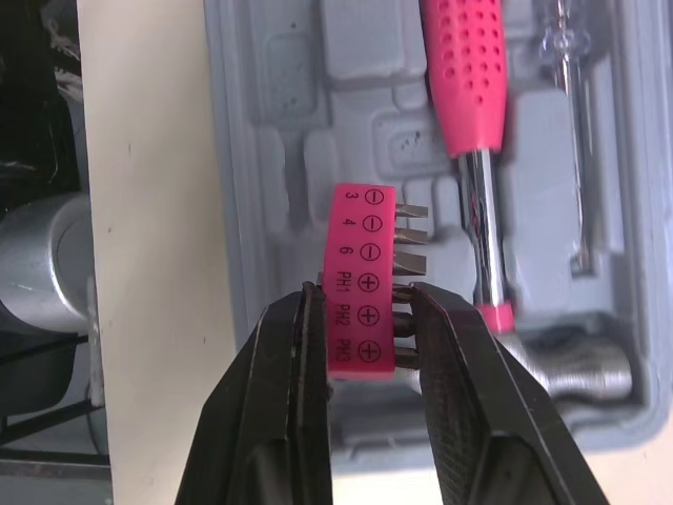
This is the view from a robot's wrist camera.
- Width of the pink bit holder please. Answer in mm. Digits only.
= 17
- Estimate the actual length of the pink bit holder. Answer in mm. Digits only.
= 48
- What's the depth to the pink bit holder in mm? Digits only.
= 99
